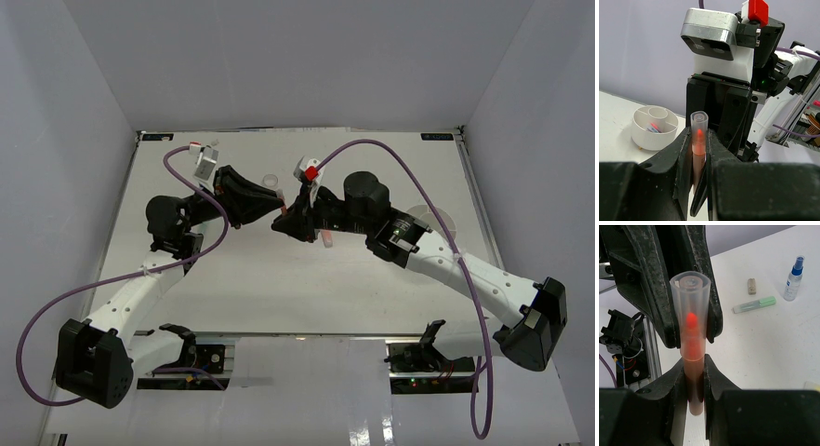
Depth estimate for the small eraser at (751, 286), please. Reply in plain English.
Maybe 543 mm.

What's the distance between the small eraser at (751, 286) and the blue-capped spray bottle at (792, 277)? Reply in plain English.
My estimate is 127 mm.

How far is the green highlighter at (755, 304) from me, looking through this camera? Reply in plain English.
Looks like 508 mm.

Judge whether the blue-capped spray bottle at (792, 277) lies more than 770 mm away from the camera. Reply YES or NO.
NO

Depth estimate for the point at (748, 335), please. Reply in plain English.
It's roughly 481 mm from the lens.

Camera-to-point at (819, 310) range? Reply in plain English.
It's about 477 mm away.

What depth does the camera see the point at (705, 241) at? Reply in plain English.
About 78 mm from the camera.

